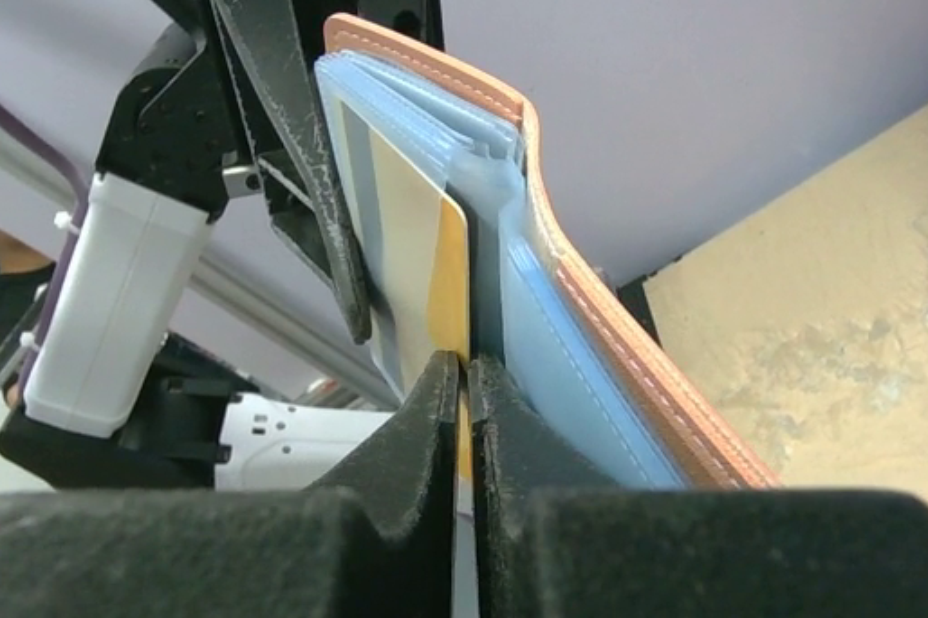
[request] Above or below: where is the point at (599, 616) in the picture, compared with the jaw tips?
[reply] below
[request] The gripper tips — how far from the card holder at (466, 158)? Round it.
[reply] 0.05 m
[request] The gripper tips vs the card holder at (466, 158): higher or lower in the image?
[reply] lower
